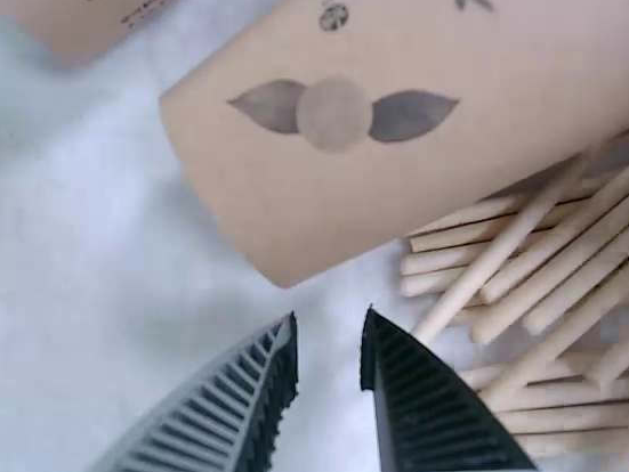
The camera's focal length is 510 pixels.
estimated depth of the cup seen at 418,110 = 95 millimeters
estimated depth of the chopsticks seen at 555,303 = 134 millimeters
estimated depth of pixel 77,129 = 157 millimeters
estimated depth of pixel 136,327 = 145 millimeters
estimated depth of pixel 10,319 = 149 millimeters
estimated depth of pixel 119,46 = 160 millimeters
